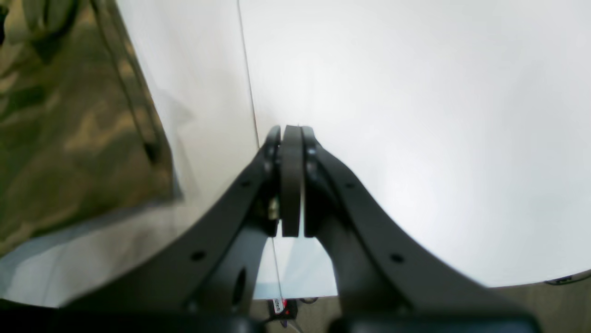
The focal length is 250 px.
1. distance from camera to the spot at [387, 95]? Reply in plain English.
Seen from the camera, the spot at [387, 95] lies at a depth of 6.7 in.
2. What's the range from the camera to the spot at [68, 172]? Reply in plain English.
From where the picture was taken, the spot at [68, 172] is about 7.9 in away.
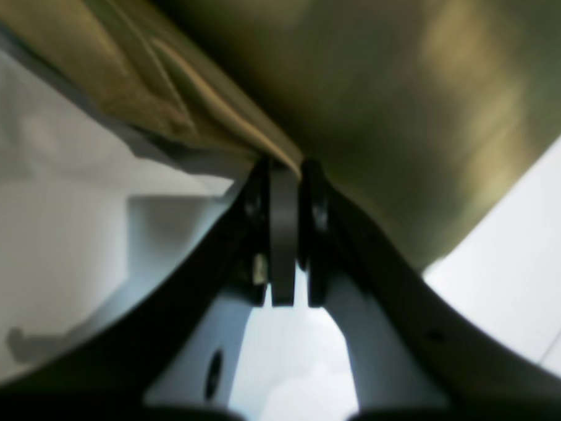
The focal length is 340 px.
3. distance from camera to the spot at [469, 290]? Reply in plain English.
Seen from the camera, the spot at [469, 290] lies at a depth of 6.1 in.
4. What's the range from the camera to the spot at [363, 101]? Reply in plain English.
From where the picture was taken, the spot at [363, 101] is about 5.2 in away.
